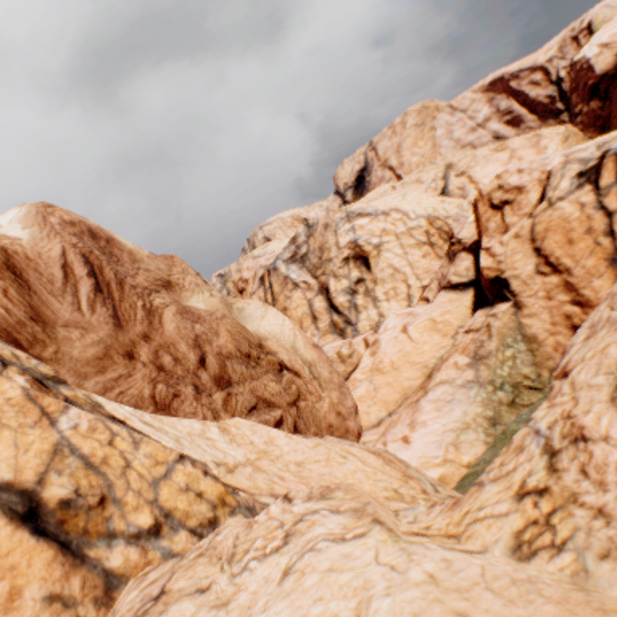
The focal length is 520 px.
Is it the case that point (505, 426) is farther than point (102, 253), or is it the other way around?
point (505, 426)

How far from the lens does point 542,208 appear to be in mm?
21780

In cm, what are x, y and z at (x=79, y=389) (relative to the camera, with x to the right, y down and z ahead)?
(-532, 188, 1127)

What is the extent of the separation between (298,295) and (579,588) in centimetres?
3730

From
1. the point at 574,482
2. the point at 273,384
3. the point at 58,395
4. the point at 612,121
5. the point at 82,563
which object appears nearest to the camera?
the point at 574,482

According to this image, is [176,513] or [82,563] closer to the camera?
[82,563]

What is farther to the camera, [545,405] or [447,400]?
[447,400]

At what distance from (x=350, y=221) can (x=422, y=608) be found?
3814 centimetres

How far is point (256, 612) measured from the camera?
4.11 meters

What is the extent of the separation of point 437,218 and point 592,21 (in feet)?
165

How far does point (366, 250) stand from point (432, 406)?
19913 mm

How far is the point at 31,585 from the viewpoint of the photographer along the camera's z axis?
5.26 metres

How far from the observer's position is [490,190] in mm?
25406

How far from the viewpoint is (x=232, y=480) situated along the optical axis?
10.8m

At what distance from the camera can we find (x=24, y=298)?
11200mm

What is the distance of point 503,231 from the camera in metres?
24.0

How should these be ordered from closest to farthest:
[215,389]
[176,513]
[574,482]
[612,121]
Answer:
[574,482] → [176,513] → [215,389] → [612,121]

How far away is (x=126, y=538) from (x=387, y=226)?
3495cm

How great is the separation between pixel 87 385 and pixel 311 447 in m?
6.06

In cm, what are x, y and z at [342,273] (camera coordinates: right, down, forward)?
(226, -255, 3898)

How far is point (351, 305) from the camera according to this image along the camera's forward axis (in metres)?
38.2

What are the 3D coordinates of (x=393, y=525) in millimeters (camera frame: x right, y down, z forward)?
(731, 1944, 4666)

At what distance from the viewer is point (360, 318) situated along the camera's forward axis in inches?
1503
